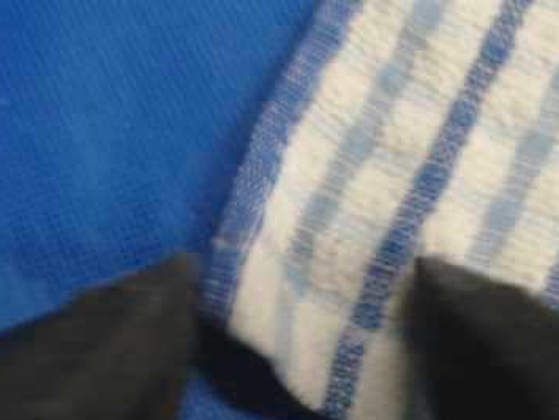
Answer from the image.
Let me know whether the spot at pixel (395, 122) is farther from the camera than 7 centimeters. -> yes
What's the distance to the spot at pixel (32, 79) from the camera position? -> about 17.2 centimeters
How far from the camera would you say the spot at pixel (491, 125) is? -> about 17.0 centimeters
